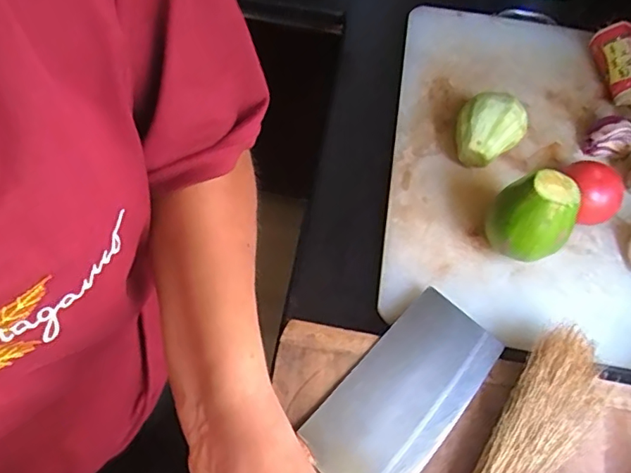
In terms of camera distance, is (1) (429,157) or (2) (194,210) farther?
(1) (429,157)

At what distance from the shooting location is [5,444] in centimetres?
29.2

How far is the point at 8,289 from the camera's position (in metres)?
0.220

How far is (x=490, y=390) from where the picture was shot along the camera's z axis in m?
0.563

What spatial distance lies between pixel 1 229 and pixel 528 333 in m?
0.511

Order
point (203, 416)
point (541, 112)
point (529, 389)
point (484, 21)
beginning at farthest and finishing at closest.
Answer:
point (484, 21) → point (541, 112) → point (529, 389) → point (203, 416)

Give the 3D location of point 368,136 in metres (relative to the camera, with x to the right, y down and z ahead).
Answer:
(0.075, -0.140, 0.772)

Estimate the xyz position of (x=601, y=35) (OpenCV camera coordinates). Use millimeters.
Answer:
(424, -298, 824)

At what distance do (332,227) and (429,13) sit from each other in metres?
0.391

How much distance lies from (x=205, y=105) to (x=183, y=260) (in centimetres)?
9.0

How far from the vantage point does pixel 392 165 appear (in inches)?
28.04

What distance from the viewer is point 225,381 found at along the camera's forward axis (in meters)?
0.269

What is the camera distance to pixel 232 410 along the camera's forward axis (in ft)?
0.855

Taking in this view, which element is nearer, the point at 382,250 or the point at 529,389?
the point at 529,389

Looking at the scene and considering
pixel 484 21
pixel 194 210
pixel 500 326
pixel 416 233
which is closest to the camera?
pixel 194 210

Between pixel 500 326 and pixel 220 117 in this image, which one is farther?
pixel 500 326

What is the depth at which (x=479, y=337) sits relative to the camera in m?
0.589

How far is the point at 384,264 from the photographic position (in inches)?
25.57

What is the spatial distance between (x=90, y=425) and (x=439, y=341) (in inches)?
13.98

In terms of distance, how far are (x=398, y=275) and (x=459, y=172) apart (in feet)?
0.525

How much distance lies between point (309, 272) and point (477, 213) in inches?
8.42

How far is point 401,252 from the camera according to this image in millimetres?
648

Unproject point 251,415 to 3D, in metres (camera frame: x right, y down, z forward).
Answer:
(-0.031, 0.086, 0.260)
